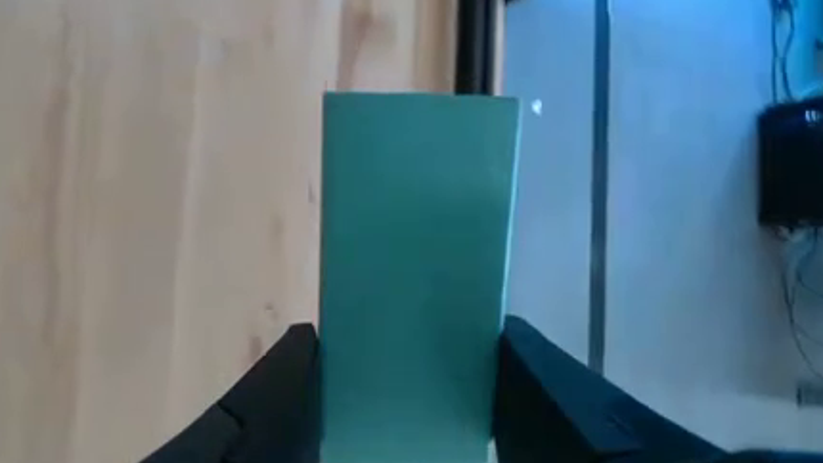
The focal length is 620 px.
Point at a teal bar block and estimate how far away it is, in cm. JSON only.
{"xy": [418, 261], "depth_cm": 9.3}
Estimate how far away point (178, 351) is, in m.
0.329
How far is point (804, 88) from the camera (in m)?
2.648
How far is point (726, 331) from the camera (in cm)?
224.2
